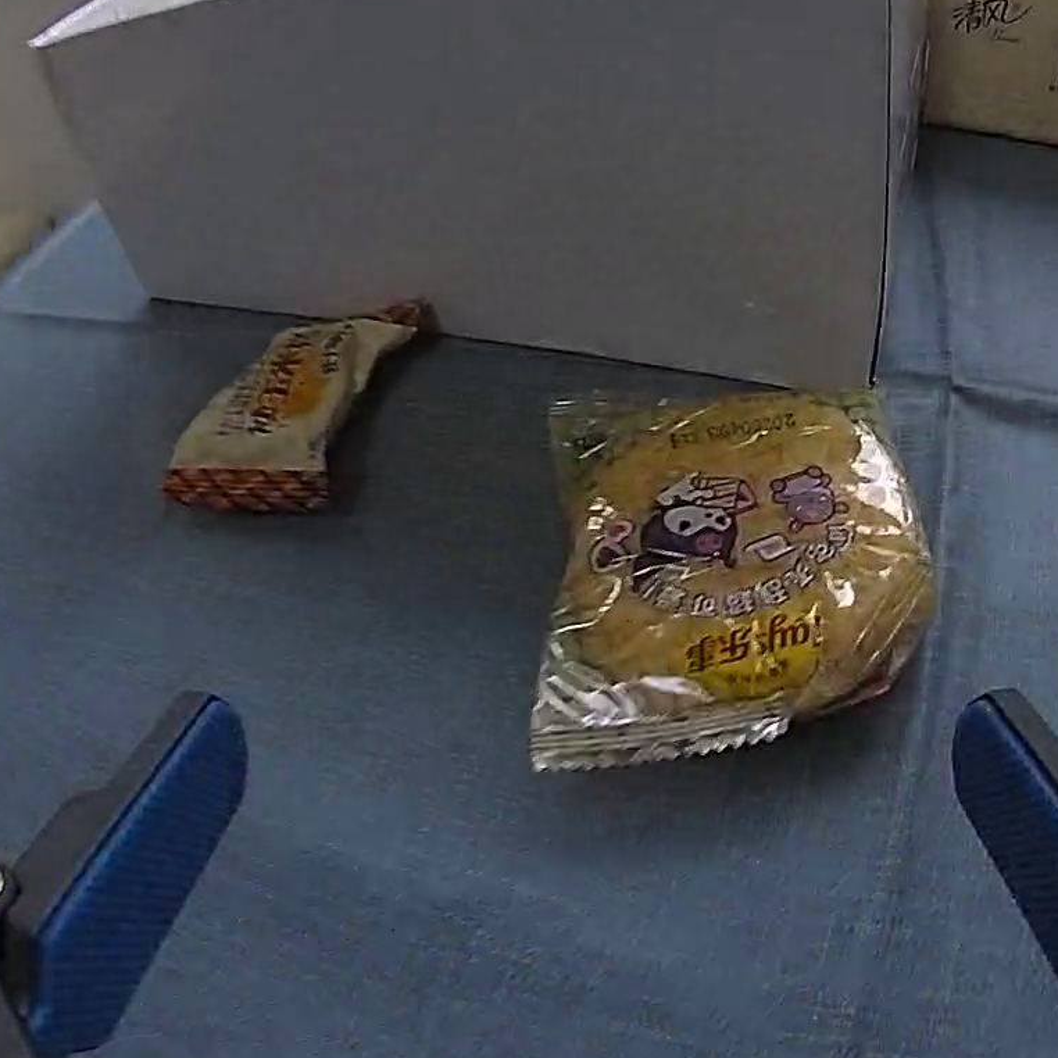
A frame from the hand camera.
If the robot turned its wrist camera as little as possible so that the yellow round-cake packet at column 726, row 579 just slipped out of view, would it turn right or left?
Left

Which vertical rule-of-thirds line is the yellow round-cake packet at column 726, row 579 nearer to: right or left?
Right

